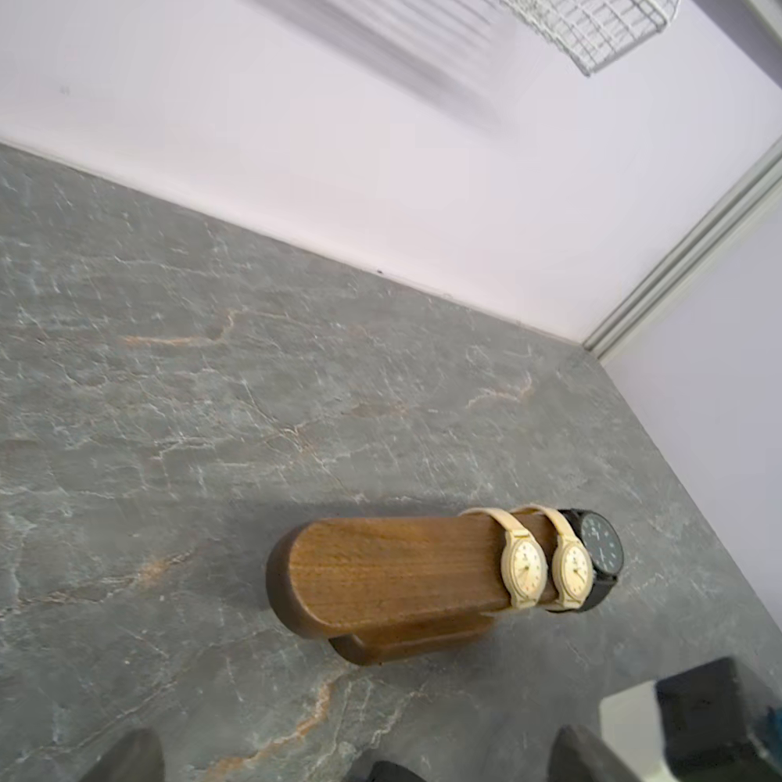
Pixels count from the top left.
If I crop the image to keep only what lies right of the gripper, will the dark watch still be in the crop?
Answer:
Yes.
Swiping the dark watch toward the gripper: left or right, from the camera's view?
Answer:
Left.
